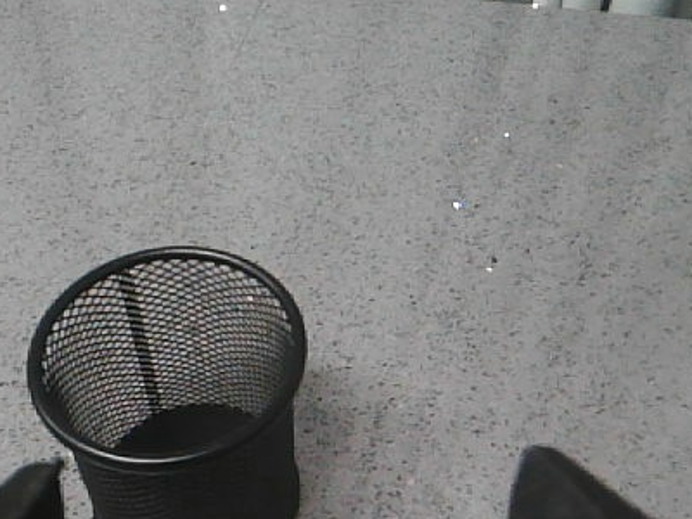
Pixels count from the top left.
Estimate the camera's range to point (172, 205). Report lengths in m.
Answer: 0.457 metres
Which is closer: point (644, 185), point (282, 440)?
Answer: point (282, 440)
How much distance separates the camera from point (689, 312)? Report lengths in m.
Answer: 0.414 metres
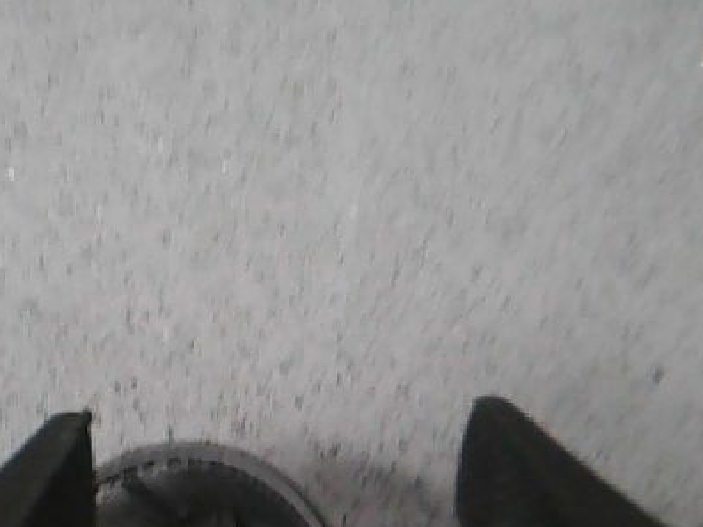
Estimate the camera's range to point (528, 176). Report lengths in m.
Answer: 0.364 metres
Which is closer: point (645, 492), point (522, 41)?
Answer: point (645, 492)
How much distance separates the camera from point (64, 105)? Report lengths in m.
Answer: 0.377 metres
